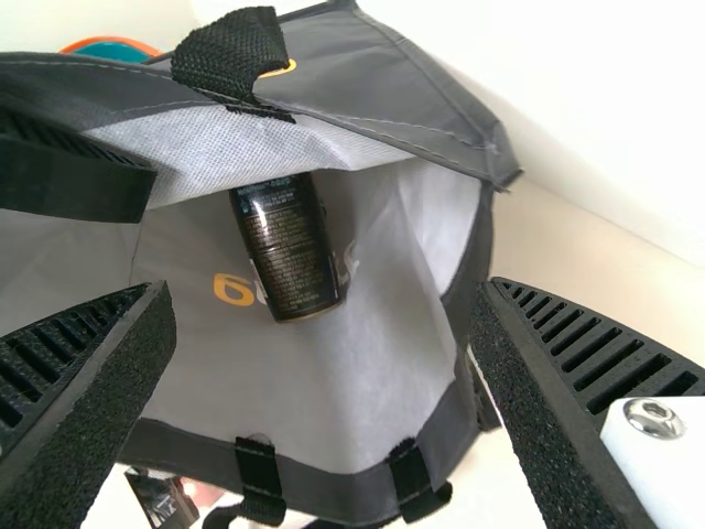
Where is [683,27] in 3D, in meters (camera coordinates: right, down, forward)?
(0.187, -0.134, 0.244)

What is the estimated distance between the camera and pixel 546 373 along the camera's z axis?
77 mm

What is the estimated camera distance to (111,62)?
5.57 inches

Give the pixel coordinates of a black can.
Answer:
(289, 249)

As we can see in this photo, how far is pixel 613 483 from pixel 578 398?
0.65 inches

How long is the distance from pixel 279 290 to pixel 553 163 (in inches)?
10.36

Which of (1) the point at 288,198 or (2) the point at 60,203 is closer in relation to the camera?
(2) the point at 60,203

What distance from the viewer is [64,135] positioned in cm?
14.9

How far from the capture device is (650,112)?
29.0cm

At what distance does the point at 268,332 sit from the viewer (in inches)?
14.09

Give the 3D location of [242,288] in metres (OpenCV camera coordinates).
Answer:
(-0.098, 0.022, 0.387)

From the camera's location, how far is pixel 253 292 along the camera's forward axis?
0.39m

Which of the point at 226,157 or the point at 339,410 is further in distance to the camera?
the point at 339,410

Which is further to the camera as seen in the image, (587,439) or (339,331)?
(339,331)

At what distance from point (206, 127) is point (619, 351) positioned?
0.15m

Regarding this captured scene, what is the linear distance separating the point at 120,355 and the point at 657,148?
353 mm

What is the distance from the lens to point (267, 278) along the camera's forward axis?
337 millimetres

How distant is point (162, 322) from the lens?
10.8 centimetres
